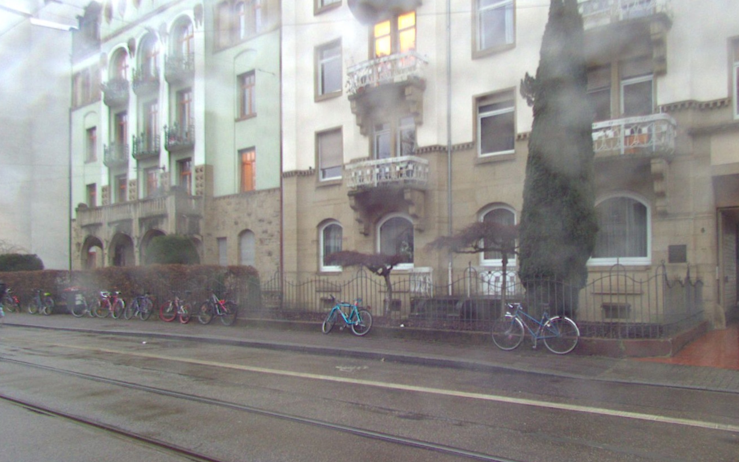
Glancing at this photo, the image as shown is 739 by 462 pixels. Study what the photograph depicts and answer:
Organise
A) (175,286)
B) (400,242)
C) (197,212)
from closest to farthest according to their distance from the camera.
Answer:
(175,286)
(400,242)
(197,212)

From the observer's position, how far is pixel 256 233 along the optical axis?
2573 centimetres

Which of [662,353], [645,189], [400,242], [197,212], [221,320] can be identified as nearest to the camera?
[662,353]

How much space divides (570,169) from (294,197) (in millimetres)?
14469

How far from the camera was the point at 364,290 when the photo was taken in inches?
834

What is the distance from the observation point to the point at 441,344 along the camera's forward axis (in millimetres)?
12221

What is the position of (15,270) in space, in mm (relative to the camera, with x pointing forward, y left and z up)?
(31673, 19546, -2130)

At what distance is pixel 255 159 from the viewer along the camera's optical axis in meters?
26.0

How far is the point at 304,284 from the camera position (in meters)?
23.6

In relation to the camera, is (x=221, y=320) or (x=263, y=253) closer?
(x=221, y=320)

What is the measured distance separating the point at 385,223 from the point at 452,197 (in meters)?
2.91

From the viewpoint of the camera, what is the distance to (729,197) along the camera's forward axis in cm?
1492

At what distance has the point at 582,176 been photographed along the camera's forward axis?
11471 mm

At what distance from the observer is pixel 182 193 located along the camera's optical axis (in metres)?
26.6

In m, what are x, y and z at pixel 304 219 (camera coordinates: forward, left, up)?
(23.96, 2.72, 0.46)

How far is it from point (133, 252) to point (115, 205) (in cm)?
355

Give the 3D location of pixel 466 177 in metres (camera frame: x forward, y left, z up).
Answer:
(19.26, -3.27, 1.74)

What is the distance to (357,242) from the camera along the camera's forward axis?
21.5 metres

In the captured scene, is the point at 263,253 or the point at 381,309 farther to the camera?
the point at 263,253

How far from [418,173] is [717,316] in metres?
9.98

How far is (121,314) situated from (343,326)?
429 inches

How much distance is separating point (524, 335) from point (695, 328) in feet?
14.8

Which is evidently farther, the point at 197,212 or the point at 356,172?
the point at 197,212
